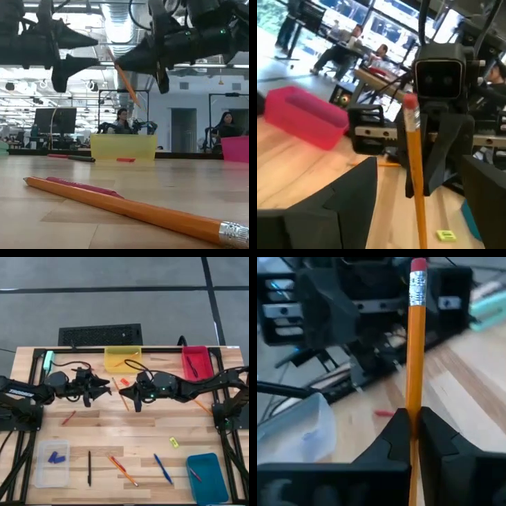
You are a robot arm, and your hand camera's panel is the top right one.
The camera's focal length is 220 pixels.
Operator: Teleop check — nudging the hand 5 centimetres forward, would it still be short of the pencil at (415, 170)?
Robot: No
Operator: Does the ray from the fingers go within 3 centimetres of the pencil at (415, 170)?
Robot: Yes
